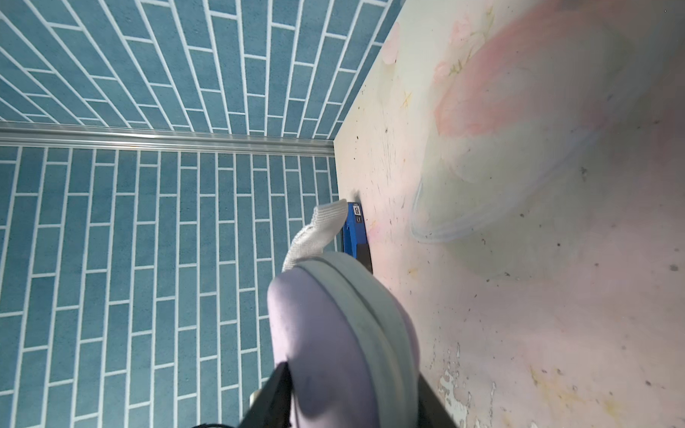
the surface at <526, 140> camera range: 20.2cm
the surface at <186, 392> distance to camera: 50.7cm
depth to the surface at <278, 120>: 60.9cm
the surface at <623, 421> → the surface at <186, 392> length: 64.8cm
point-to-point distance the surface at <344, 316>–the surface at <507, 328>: 21.0cm
